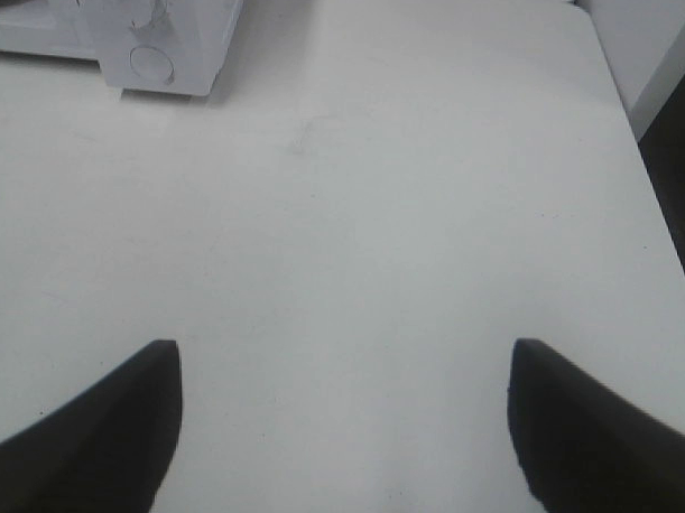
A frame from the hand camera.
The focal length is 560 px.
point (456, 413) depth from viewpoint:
35.9 centimeters.
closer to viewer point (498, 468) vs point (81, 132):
Point (498, 468).
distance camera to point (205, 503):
32.5 centimeters.
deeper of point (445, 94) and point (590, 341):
Point (445, 94).
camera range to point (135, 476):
9.7 centimeters.
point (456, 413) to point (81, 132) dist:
38.3 centimeters.
